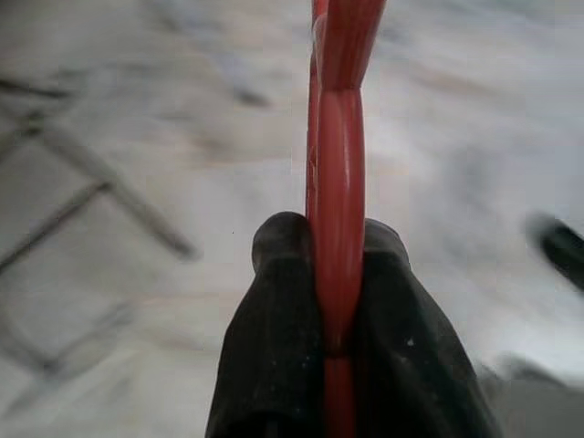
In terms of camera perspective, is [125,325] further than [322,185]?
Yes

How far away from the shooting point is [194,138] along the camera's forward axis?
0.887 m

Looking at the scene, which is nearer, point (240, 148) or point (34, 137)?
point (240, 148)

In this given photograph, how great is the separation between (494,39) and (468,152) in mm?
265

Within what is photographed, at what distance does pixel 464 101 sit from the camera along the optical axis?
0.792 metres

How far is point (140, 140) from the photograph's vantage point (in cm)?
92.4

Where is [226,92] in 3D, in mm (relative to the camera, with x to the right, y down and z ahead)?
(-170, -304, 895)

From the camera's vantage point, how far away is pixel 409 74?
0.821 metres

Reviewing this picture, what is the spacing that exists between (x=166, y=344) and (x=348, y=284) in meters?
0.844

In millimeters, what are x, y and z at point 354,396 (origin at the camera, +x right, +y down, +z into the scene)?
(10, 30, 62)

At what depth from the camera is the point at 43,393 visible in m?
0.854

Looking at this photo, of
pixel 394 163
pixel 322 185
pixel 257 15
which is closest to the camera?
pixel 322 185

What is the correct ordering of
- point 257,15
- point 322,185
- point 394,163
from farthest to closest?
point 257,15 > point 394,163 > point 322,185

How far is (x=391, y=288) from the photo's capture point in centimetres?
6.2

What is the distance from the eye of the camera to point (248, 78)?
2.922 ft

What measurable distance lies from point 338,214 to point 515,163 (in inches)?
32.78

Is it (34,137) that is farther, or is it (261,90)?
(34,137)

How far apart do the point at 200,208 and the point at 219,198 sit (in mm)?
51

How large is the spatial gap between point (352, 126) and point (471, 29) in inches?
36.68

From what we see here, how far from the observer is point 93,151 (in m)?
0.954

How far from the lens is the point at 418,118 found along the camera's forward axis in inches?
31.54

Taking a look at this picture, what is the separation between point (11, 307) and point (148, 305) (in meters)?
0.390

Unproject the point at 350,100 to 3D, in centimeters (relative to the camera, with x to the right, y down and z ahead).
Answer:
(0.9, -2.1, 6.5)
